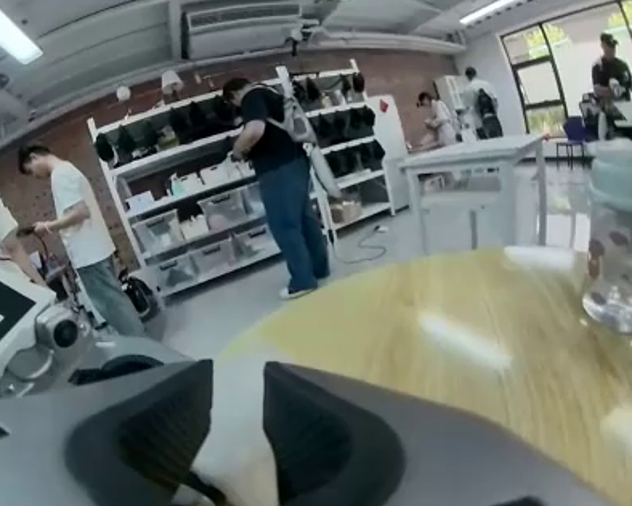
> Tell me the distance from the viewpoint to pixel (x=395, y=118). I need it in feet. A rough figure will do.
10
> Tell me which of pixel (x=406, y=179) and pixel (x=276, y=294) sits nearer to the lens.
pixel (x=276, y=294)
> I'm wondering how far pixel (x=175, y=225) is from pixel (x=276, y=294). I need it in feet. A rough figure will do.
4
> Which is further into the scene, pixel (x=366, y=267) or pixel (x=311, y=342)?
pixel (x=366, y=267)
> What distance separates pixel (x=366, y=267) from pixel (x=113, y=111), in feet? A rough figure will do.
11
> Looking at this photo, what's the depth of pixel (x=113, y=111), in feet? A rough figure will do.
6
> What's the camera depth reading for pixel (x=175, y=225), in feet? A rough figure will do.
6
